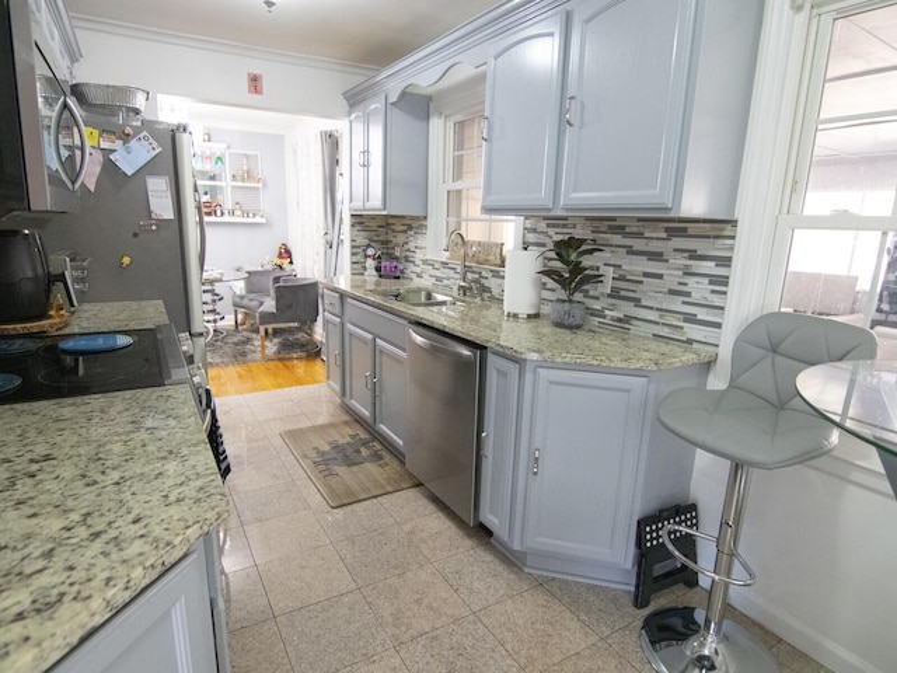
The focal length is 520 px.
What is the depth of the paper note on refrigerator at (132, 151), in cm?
249.2
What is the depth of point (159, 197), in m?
2.58
